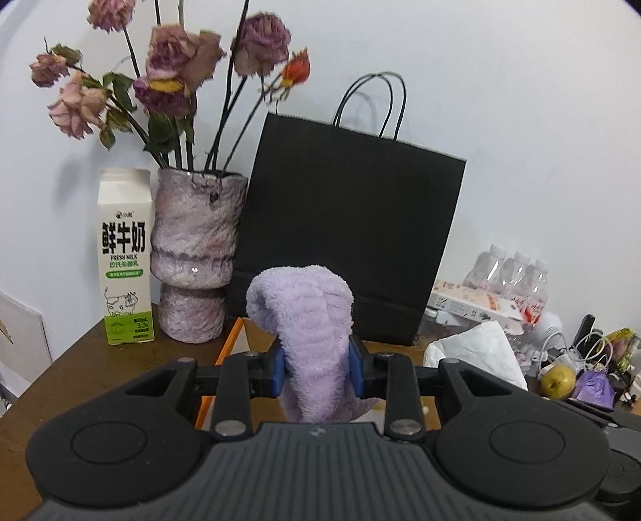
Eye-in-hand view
Query: Given 80 centimeters, is the surface at (77, 266) nearer the camera than that? (yes/no)
Result: Yes.
Query: Does the surface at (248, 149) appear closer to the camera than the surface at (258, 162) in this picture? (yes/no)
Result: No.
Query: the depth at the surface at (178, 304), in centimeters? Tell me briefly.
Result: The camera is 37.5 centimeters from the surface at (178, 304).
Query: Not the pixel distance, the real one: how far is the surface at (178, 304) from the surface at (248, 149), in centimeters? Tell me briefly.
Result: Best guess: 25.0 centimeters.
Query: Give the 3D distance separating the surface at (311, 51) and the surface at (77, 266). Measure in centimeters. Tell me briefly.
Result: It's about 60.1 centimeters.
Query: Where along the depth axis is the surface at (311, 51), counting from the camera, in centimeters? Tell me briefly.
Result: Around 37.8 centimeters.
Query: What is the distance between the camera and the surface at (559, 204), in centimeters? Tell me briefly.
Result: I'd say 44.6 centimeters.
Query: Less than 20 centimeters from the camera: is that where the surface at (533, 84) is? (yes/no)
Result: No.
